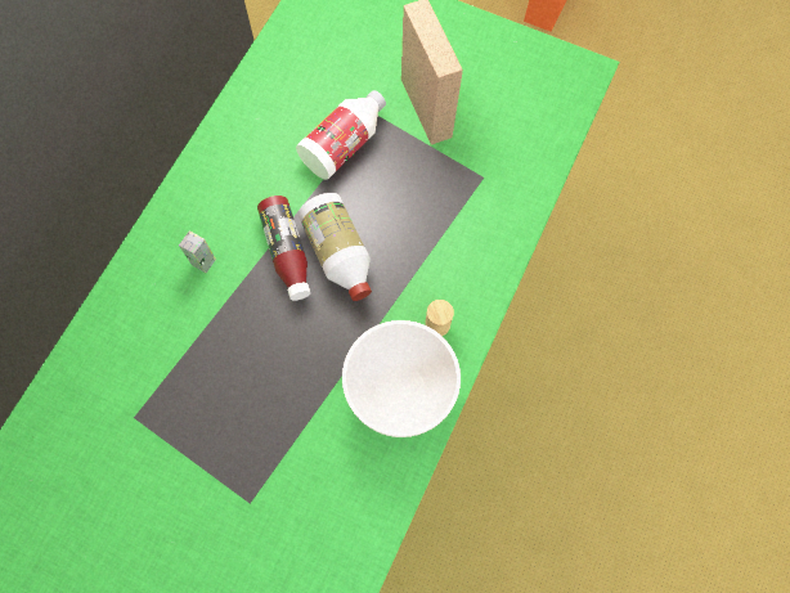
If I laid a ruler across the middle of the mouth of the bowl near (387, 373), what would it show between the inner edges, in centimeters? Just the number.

14.4

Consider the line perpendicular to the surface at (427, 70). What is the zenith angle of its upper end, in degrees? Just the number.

88

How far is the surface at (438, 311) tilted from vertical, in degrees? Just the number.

90

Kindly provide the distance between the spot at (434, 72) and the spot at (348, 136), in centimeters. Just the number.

16.3

